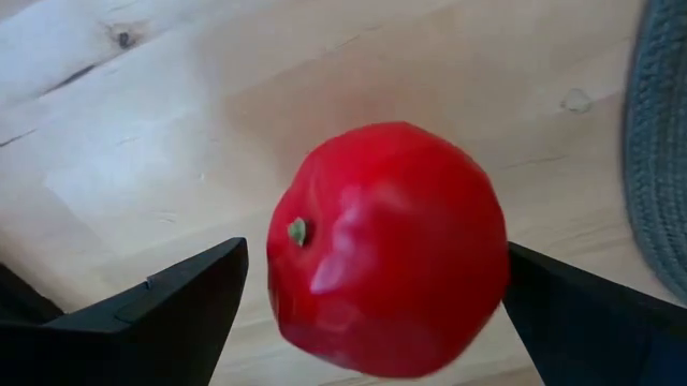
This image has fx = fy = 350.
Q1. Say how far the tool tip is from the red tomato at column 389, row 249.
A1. The separation between the fingertips and the red tomato at column 389, row 249 measures 38 mm.

